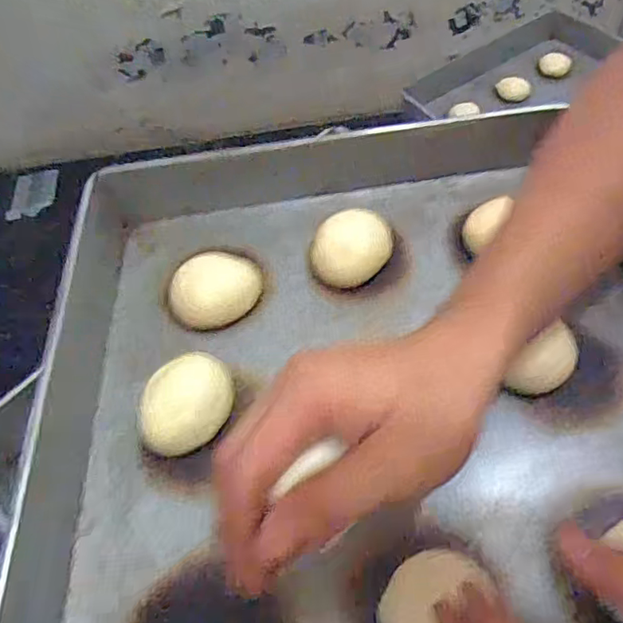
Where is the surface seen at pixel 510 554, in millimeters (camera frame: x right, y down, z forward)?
(114, 137, 328)

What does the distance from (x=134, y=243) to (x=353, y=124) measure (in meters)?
0.216

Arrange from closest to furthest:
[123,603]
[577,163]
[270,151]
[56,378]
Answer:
[577,163] < [123,603] < [270,151] < [56,378]

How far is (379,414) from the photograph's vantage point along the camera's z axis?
0.232 metres

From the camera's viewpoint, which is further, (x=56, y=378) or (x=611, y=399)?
(x=56, y=378)

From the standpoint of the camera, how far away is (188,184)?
468 mm

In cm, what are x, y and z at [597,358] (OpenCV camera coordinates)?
(20.1, 3.2, 38.3)

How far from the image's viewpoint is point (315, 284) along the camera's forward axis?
440 millimetres

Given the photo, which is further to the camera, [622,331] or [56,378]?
[56,378]

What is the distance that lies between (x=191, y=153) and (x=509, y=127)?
0.269m

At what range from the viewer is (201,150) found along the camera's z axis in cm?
44.6

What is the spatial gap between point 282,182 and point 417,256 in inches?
5.26

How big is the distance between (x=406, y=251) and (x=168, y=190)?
0.207 m

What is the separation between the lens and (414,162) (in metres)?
0.472

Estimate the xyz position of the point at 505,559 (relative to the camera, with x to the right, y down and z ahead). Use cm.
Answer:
(11.1, 14.0, 32.7)

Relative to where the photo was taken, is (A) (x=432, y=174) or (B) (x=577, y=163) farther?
(A) (x=432, y=174)

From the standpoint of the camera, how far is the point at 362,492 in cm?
22.9

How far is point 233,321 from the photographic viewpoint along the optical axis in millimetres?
428

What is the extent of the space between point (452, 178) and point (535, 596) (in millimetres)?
322

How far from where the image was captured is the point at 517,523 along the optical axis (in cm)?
33.4

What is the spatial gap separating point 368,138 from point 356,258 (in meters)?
0.107

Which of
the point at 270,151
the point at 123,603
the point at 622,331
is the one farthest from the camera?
the point at 270,151

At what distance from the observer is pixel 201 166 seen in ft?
1.501
